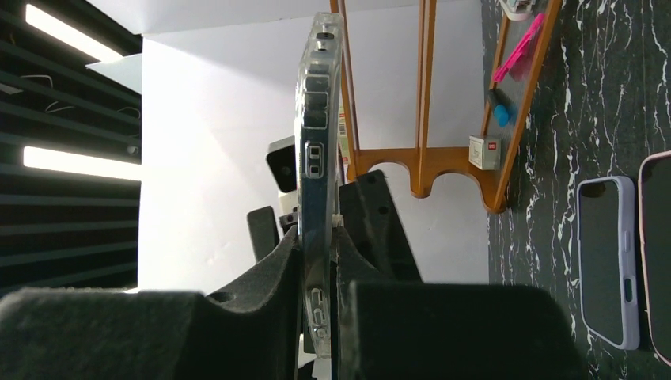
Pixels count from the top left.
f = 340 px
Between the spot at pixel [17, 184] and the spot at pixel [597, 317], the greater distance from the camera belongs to the spot at pixel [17, 184].
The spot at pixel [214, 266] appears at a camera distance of 919 mm.
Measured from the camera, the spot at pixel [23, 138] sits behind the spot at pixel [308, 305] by 1894 mm.
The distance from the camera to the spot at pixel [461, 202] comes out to 824 mm.
